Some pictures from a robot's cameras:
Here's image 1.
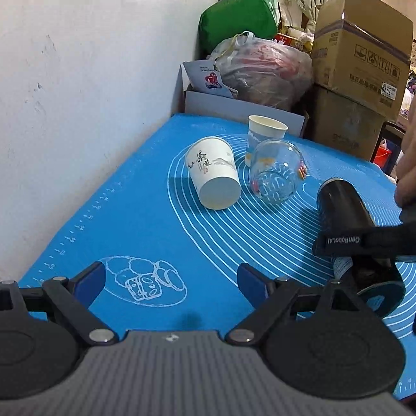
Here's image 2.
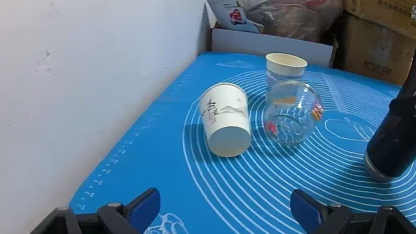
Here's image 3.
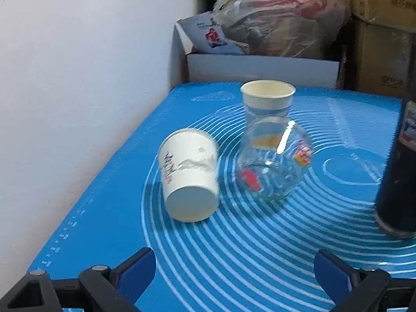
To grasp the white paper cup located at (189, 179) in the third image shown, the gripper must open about 5.6 centimeters.
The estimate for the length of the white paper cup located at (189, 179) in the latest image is 10.2 centimeters.
